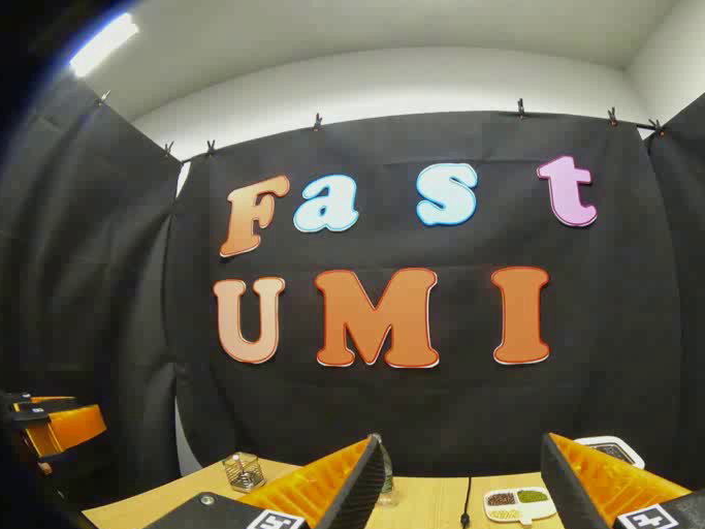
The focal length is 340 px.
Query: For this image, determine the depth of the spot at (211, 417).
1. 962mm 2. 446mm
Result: 1
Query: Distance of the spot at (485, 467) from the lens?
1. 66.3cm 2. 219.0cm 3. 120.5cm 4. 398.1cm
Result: 1
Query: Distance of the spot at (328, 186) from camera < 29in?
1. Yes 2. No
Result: 2
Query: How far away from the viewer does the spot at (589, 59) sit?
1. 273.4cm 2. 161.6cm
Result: 2
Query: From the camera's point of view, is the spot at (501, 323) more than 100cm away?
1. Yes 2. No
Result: 2
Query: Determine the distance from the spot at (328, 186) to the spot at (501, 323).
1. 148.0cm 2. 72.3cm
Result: 2
